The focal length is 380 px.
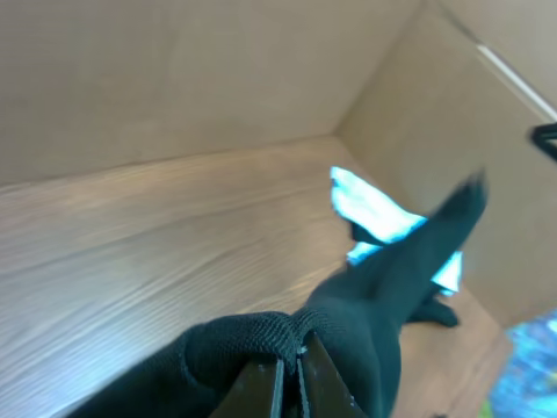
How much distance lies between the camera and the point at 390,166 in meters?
1.12

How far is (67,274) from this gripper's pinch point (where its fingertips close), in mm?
602

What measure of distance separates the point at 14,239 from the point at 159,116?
314 mm

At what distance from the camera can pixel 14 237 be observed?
0.59m

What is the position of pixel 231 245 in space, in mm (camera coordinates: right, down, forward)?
(-95, 74, 772)

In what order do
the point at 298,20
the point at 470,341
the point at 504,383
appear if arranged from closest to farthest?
the point at 298,20, the point at 470,341, the point at 504,383

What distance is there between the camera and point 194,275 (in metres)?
0.69

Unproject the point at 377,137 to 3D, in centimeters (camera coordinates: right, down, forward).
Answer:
(30.2, -21.6, 113.4)

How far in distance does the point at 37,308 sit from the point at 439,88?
3.214 ft

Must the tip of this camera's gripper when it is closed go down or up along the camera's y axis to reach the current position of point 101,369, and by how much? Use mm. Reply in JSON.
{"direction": "down", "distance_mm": 191}

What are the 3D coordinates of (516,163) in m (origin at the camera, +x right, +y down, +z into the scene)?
(0.572, -0.110, 0.878)

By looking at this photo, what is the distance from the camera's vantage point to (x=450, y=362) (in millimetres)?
834

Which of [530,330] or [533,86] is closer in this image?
[533,86]

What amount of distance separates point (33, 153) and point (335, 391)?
0.70 meters

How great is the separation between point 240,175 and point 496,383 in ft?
2.54

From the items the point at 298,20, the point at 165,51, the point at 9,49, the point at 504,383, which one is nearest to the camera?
the point at 9,49

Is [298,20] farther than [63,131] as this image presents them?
Yes

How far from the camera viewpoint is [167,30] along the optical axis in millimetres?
578

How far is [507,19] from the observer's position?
0.82 metres

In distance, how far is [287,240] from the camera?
33.46 inches

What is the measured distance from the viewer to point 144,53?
0.59m

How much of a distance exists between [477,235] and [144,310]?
2.771ft

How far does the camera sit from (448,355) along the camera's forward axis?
0.84 metres

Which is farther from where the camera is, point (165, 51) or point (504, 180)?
point (504, 180)

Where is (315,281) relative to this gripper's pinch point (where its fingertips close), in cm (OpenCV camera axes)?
(7.7, 12.2, 71.4)

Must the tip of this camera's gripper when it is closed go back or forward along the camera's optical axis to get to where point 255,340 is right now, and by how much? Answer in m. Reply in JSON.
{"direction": "back", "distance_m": 0.019}

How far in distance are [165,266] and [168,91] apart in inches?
12.30
